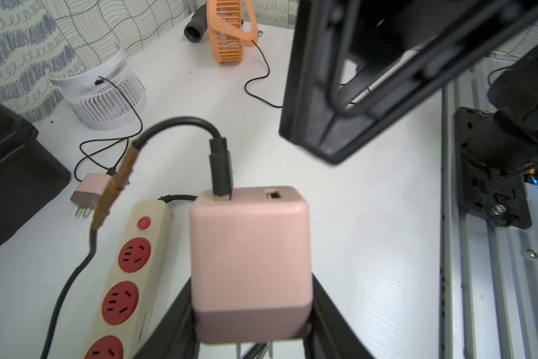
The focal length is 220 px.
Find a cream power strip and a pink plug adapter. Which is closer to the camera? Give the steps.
Cream power strip: at (119, 333), depth ~ 20.9 cm
Pink plug adapter: at (251, 231), depth ~ 7.2 cm
Compare the depths: 7.2 < 20.9
Closer: pink plug adapter
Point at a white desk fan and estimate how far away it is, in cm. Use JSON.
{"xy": [98, 104], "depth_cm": 37.9}
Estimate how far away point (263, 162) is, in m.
0.341
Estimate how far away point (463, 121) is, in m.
0.341
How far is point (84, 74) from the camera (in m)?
0.344
